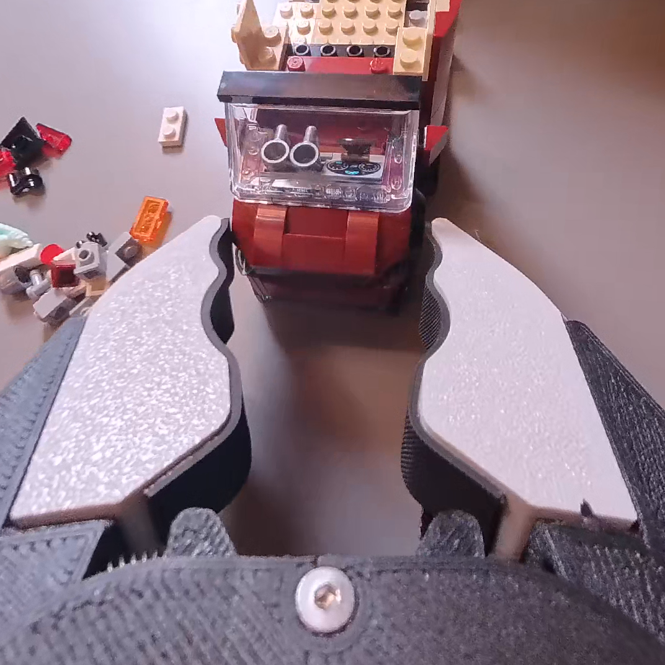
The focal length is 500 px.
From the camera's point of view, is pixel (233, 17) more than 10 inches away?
nope
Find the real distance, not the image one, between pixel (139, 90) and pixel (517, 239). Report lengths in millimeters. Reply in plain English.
From pixel (139, 90) to pixel (517, 239) it is 159 millimeters.
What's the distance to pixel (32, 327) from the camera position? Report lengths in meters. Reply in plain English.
From the lens, pixel (32, 327) is about 0.170 meters away.
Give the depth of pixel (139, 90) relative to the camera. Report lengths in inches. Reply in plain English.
Relative to the camera, pixel (139, 90) sits at a depth of 7.6 inches.
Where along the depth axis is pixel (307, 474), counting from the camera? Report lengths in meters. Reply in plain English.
The camera sees pixel (307, 474) at a depth of 0.149 meters.
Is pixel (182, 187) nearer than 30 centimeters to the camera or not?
yep
